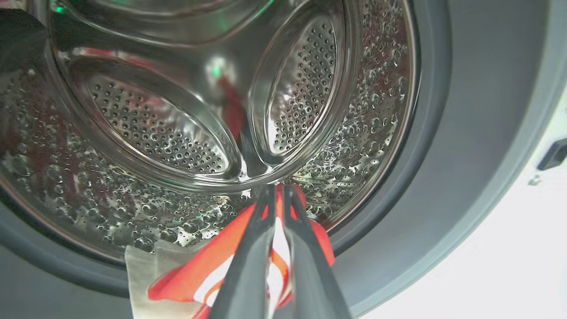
Question: depth of the point at 433,201
Answer: 141 millimetres

Question: Which of these two is further from the camera: the point at 458,215, the point at 415,263?
Answer: the point at 415,263

Question: Give the depth of the point at 374,242 relative to the camera.
Answer: 176 millimetres

Question: Let me know the depth of the point at 53,60.
Answer: 277 millimetres

Question: Work out how far the point at 378,254 is from the camera's viewpoint.
Answer: 171 millimetres

Question: Tell me the distance between the camera and the point at 397,242.
Answer: 162 millimetres

